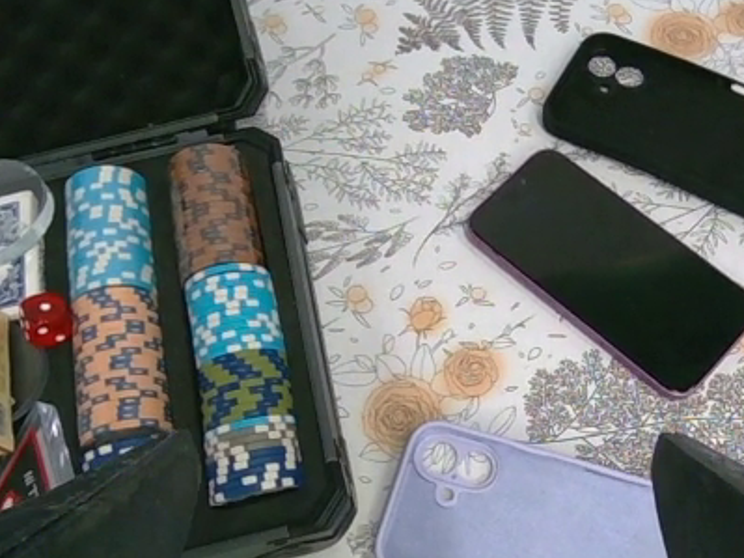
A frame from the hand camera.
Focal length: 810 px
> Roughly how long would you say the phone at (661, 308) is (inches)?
5.7 in
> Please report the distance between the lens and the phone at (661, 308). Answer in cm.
40.4 cm
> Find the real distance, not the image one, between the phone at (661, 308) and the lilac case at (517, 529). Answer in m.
0.133 m
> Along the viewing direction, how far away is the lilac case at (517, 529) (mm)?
369 mm
